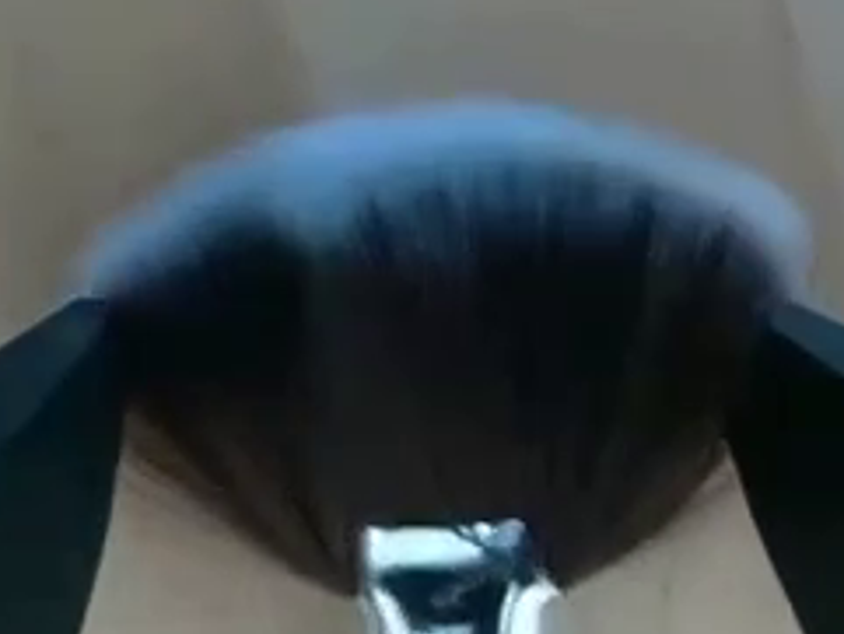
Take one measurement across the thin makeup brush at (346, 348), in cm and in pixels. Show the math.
Real size ~ 5.5 cm
Endpoints: (120, 220), (659, 527)
Size in pixels = sqrt((659 - 120)**2 + (527 - 220)**2) = 620 px
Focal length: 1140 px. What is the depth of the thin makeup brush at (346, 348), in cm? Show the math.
Depth = focal length * real size / size in pixels = 1140 * 5.5 / 620 = 10.1 cm
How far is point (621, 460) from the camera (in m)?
0.096
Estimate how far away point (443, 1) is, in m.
0.105
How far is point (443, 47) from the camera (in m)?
0.105
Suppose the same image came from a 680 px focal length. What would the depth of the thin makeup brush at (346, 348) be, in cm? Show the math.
Depth = focal length * real size / size in pixels = 680 * 5.5 / 620 = 6.0 cm
